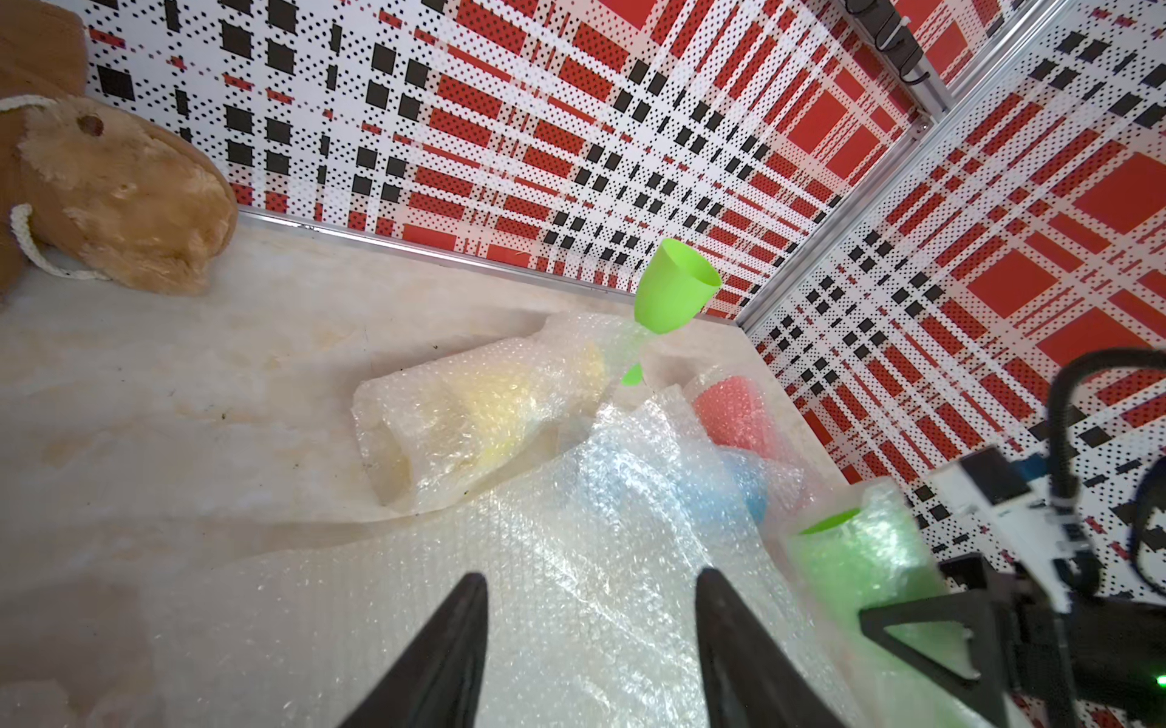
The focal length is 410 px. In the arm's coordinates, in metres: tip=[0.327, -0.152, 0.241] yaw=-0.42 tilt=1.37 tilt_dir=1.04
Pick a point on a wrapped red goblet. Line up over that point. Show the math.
Wrapped red goblet: pixel (733, 417)
Where the gripper would land: below the image
Offset right in the image ≈ 0.282 m
Offset up in the image ≈ 0.298 m
Image right, in the arm's axes = (cos(yaw), sin(yaw)) = (cos(-0.42), sin(-0.42)) = (0.913, -0.408)
Image up, in the arm's axes = (-sin(yaw), cos(yaw)) = (0.408, 0.913)
Move = offset right × image right + offset up × image up = 0.282 × (0.913, -0.408) + 0.298 × (0.408, 0.913) = (0.379, 0.157) m
New position = tip + move = (0.327, -0.152) + (0.379, 0.157) = (0.706, 0.005) m
Distance to move = √(0.379² + 0.157²) = 0.410 m
Lined up before moving (within 0.02 m)? 0.410 ≥ 0.02, so no
